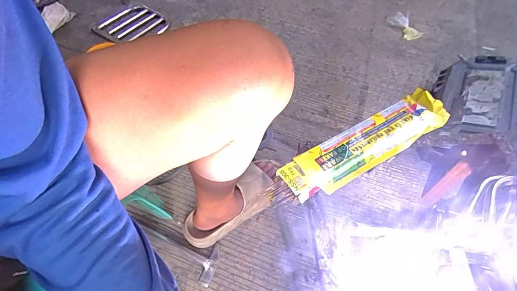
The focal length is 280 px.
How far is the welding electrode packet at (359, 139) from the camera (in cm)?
48.3
